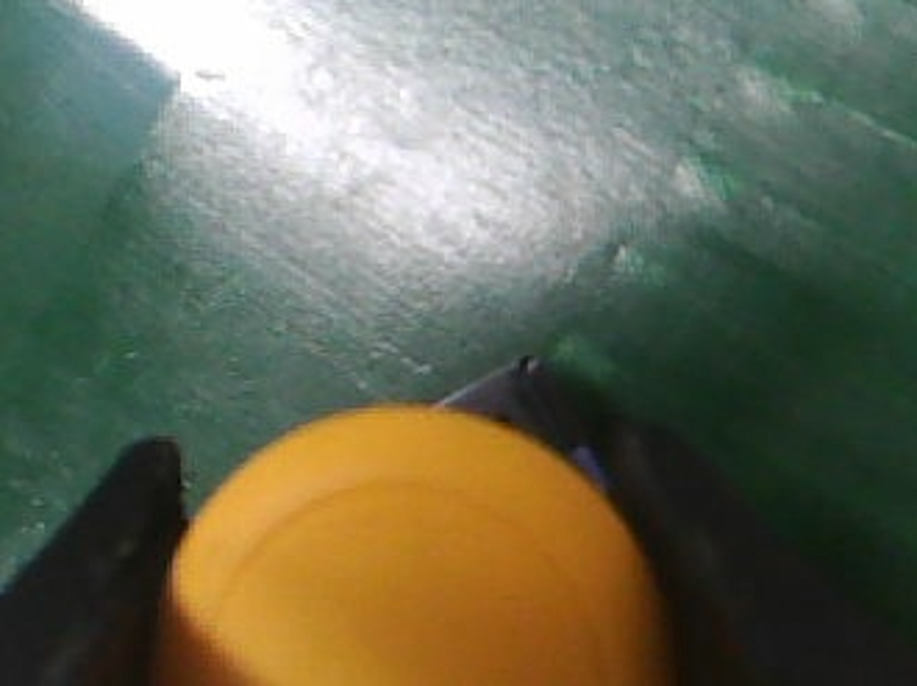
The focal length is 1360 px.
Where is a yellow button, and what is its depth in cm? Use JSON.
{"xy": [415, 659], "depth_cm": 8.9}
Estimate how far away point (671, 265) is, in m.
0.18
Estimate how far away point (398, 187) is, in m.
0.19
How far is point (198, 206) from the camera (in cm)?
19.1
